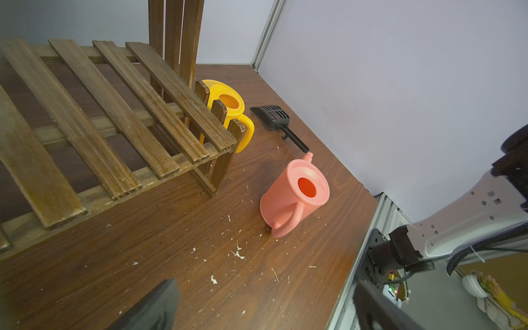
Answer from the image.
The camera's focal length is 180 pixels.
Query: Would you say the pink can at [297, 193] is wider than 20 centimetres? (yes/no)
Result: No
